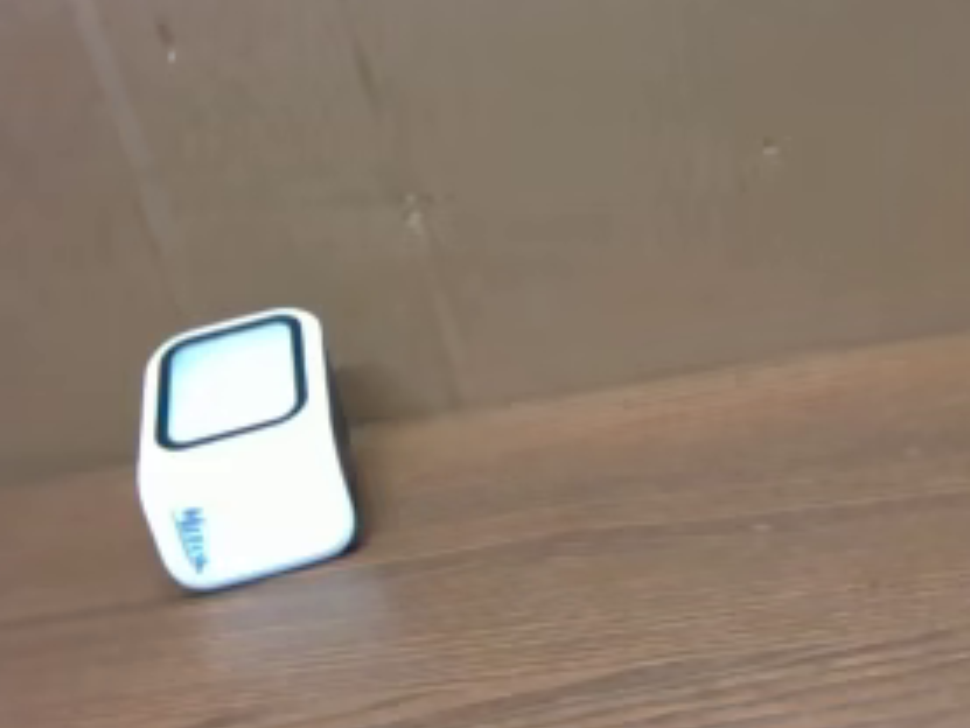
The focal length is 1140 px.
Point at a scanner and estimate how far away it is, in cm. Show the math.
Location: (243, 449)
Edge pixels: (137, 471), (340, 431)
Span in pixels = √((340 - 137)² + (471 - 431)²) = 207 px
Real span ≈ 9.4 cm
Distance from the camera = focal length × real span / span in pixels = 1140 × 9.4 / 207 = 51.8 cm
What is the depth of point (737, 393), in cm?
60.9
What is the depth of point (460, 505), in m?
0.561
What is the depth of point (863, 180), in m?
0.594
